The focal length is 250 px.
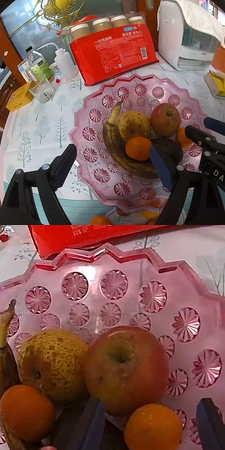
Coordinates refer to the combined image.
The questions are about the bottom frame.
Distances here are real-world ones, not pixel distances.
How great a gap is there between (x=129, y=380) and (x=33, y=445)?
0.09 m

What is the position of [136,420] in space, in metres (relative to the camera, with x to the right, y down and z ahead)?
(0.014, 0.053, 0.153)

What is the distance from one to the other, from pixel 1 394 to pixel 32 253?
27.7cm

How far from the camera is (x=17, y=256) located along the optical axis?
405 mm

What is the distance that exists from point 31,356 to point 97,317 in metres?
0.09

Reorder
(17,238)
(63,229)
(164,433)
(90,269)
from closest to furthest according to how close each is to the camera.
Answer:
(164,433)
(90,269)
(63,229)
(17,238)

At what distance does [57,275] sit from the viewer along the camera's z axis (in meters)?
0.26

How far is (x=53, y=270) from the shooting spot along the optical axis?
0.833 feet

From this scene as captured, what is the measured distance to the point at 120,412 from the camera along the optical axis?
0.549 feet

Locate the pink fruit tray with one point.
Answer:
[74, 298]

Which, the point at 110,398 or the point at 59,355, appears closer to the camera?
the point at 110,398

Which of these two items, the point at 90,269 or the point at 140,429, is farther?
the point at 90,269

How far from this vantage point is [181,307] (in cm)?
20.6

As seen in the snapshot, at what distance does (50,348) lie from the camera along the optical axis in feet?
0.64

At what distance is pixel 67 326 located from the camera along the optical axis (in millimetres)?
263

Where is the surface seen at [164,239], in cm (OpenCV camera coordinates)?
(7.1, -14.0, 33.4)

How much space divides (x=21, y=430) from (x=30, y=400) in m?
0.03

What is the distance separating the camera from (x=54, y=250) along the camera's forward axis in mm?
337
